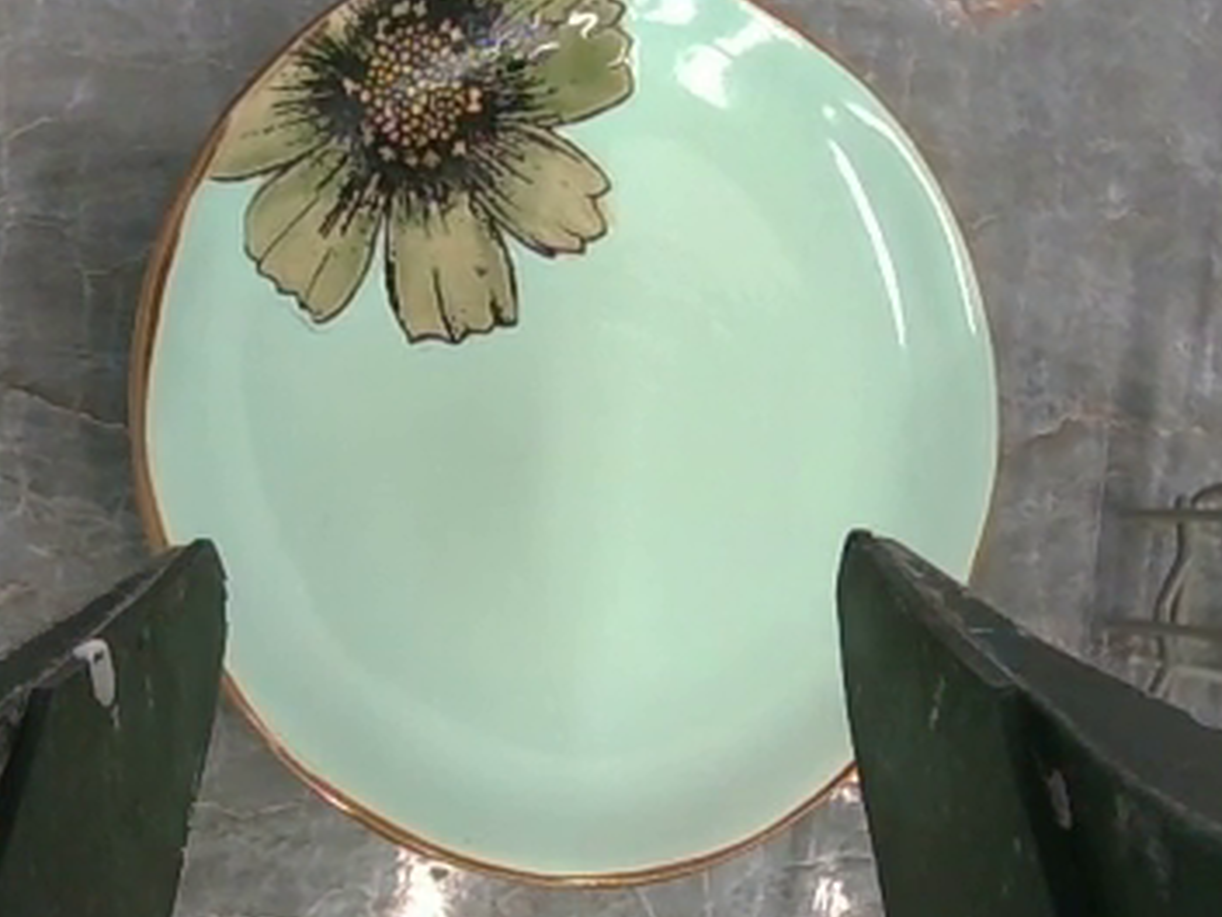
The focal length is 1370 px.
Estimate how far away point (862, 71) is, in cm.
34.7
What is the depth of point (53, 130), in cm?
26.5
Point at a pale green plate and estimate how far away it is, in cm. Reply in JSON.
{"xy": [560, 314], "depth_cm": 29.8}
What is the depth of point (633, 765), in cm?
29.1
